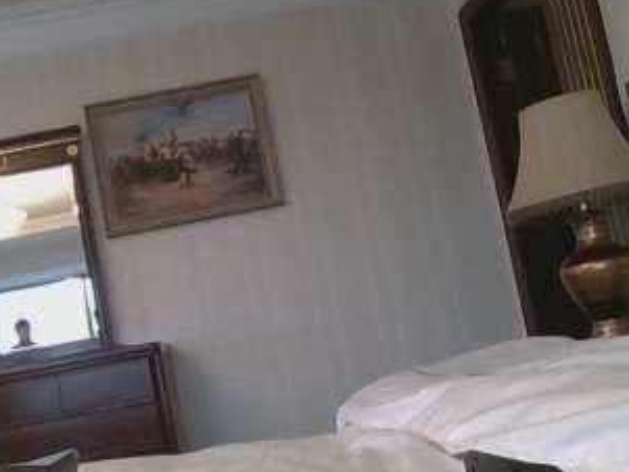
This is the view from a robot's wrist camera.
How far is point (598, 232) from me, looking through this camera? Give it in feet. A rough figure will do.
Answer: Around 8 ft
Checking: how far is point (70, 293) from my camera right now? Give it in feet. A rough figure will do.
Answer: Around 11 ft
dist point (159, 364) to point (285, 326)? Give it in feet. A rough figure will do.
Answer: Around 2 ft
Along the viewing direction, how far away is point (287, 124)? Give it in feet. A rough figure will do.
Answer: Around 12 ft
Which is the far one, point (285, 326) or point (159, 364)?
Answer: Point (285, 326)
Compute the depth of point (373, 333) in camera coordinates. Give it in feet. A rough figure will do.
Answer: Around 12 ft
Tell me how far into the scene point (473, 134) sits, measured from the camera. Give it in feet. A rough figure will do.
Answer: Around 12 ft
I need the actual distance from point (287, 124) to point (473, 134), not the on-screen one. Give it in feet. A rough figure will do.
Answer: Around 3 ft
